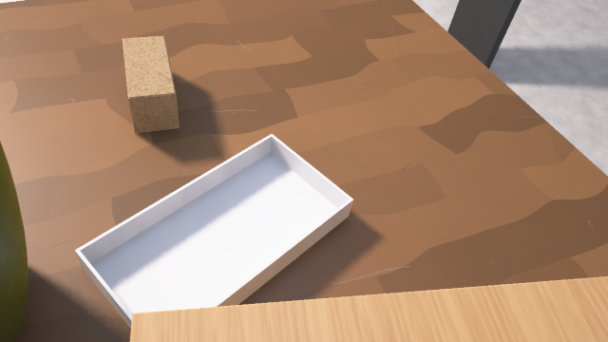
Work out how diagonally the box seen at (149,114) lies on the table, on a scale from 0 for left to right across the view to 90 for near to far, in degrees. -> 73
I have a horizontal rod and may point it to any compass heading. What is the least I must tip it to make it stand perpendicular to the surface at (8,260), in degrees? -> 8
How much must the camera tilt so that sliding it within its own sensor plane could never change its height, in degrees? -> 42
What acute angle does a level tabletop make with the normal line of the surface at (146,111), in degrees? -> 0
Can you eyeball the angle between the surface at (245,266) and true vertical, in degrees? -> 90
